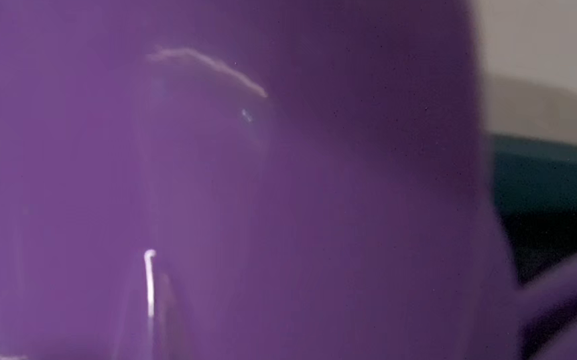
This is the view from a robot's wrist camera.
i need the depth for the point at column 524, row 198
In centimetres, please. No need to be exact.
20
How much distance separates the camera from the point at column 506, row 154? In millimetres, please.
172
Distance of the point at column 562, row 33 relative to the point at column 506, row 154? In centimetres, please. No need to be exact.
12
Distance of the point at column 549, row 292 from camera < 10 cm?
no
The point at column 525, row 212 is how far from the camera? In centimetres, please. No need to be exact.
21
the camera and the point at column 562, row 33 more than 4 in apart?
yes
